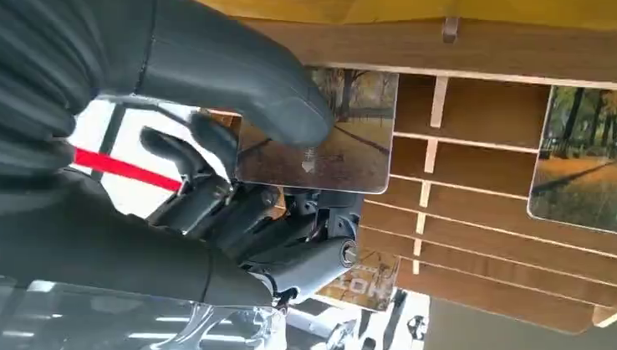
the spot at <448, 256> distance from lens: 24.1 cm
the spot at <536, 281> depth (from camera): 22.5 cm
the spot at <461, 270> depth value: 23.8 cm
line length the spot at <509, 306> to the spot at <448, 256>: 5.7 cm
